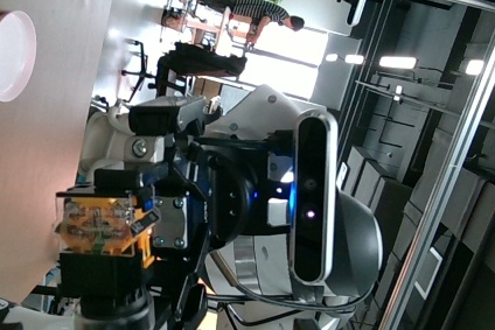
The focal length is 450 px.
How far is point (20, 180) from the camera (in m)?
1.14
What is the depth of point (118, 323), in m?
0.24
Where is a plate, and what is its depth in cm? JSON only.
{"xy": [8, 47], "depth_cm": 89.6}
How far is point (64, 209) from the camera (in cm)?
24.0
